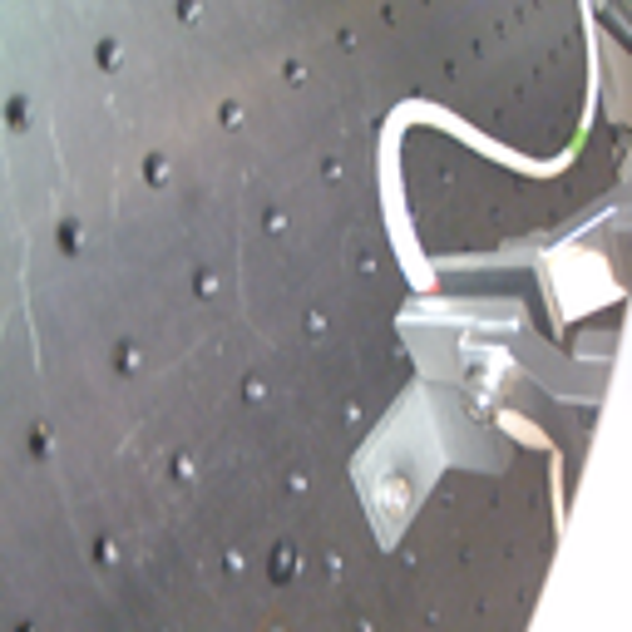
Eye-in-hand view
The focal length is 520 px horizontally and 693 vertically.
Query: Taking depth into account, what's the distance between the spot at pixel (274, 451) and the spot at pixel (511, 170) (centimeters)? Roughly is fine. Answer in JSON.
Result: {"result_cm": 15}
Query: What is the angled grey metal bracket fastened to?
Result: The dark board with holes
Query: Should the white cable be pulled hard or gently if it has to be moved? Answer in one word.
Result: Gently
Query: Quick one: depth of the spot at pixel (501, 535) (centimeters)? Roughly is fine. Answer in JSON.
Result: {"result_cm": 21}
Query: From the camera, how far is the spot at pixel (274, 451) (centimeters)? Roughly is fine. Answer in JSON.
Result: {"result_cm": 14}
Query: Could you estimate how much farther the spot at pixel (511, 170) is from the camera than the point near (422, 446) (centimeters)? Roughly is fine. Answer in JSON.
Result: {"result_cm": 4}
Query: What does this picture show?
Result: A dark metal board with rows of holes, with a grey metal bracket bolted to it that holds a dark part with a thick white cable.
